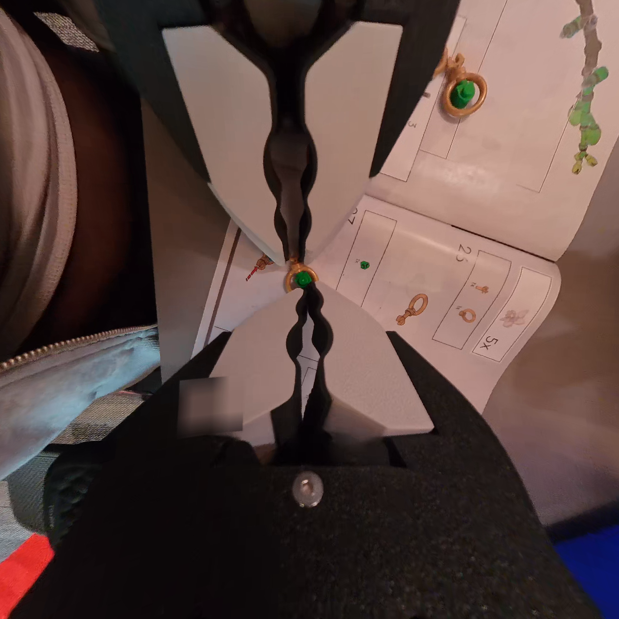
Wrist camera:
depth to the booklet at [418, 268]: 14.5 centimetres
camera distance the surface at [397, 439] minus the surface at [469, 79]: -6.5 centimetres
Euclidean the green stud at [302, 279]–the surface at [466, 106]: 12.0 centimetres
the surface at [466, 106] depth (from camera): 13.1 centimetres
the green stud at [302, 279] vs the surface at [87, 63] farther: the surface at [87, 63]
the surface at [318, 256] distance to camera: 14.7 centimetres
